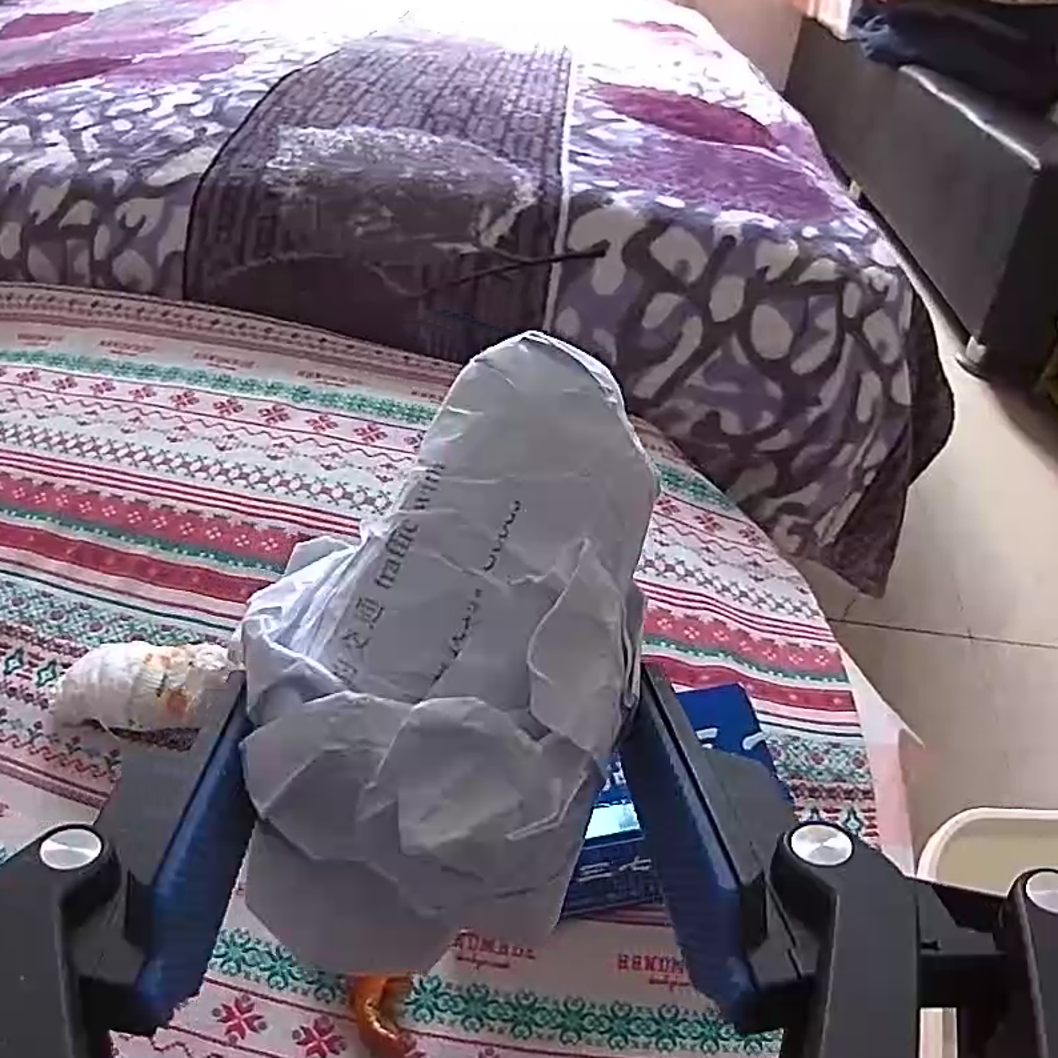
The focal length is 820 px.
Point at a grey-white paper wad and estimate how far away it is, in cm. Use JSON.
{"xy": [444, 673], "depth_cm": 9.4}
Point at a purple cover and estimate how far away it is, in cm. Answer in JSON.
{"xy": [459, 161], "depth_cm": 56.1}
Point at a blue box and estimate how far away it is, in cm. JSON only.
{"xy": [613, 872], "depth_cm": 25.9}
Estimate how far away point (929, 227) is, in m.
1.24
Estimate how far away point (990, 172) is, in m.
1.01
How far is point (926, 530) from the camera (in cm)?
84.4
